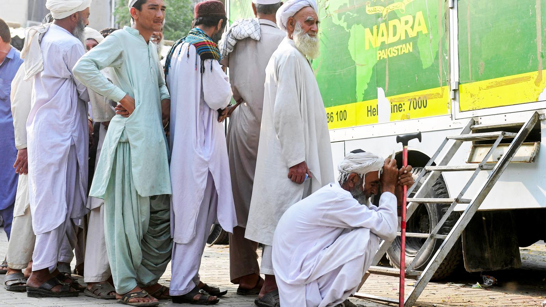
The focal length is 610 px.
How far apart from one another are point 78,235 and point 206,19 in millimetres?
2222

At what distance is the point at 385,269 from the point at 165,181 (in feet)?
5.55

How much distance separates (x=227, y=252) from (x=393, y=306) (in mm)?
4102

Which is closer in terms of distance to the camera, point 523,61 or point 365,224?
point 365,224

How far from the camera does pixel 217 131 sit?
4.27 metres

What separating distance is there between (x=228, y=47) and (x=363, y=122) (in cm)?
186

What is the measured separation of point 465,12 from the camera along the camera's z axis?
499 cm

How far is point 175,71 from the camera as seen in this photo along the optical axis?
425 centimetres

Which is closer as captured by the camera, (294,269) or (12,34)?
(294,269)

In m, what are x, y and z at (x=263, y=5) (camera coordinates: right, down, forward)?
(-0.07, -1.13, 4.67)

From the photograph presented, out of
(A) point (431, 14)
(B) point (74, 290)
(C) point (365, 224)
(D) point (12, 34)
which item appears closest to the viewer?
(C) point (365, 224)

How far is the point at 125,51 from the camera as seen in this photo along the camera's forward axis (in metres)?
4.10

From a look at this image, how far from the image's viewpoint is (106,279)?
164 inches

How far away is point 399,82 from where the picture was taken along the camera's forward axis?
5598mm

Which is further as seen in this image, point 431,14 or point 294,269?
point 431,14

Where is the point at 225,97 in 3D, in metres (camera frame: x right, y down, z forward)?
(-0.32, -0.38, 4.20)

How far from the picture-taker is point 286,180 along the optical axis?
407 cm

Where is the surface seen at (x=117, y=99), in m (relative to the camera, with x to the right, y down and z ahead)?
(-1.00, -0.35, 3.94)

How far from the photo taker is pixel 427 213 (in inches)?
235

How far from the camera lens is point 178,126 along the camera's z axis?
4.13 metres

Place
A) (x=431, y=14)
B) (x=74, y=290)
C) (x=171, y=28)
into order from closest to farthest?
1. (x=74, y=290)
2. (x=431, y=14)
3. (x=171, y=28)

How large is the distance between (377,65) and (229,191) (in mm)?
2341

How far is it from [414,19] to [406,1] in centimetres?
20
